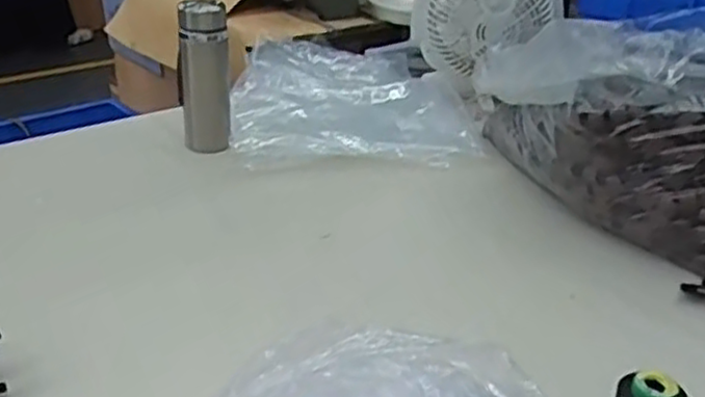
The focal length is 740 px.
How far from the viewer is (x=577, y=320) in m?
0.79

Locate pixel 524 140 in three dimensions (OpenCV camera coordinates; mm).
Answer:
(233, -78, 1008)

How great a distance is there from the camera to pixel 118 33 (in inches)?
76.35

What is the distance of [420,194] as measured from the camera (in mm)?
1048

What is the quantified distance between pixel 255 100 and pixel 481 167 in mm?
410

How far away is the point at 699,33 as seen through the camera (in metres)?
0.90

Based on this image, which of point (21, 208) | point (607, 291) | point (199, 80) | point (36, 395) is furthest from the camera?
point (199, 80)

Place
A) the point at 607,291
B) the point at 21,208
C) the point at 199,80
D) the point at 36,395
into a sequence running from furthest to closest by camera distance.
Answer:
the point at 199,80
the point at 21,208
the point at 607,291
the point at 36,395

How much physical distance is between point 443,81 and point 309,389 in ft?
2.82

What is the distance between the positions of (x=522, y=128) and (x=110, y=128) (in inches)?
24.62

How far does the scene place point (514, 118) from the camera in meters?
1.06

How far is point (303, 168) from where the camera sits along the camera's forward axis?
1.07 m

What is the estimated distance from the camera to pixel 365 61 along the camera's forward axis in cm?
141.5

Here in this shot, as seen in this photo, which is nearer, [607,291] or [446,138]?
[607,291]

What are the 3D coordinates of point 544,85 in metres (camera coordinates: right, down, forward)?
(0.238, -0.140, 0.923)

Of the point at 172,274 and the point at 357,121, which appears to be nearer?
the point at 172,274

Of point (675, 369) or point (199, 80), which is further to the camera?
point (199, 80)

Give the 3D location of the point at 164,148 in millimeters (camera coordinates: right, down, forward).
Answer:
(-284, -76, 1126)

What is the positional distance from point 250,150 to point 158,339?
1.167 feet

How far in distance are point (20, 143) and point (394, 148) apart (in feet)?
1.82

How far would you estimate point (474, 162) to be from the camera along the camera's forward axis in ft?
3.58

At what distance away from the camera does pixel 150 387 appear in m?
0.75

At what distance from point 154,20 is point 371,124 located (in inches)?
36.23
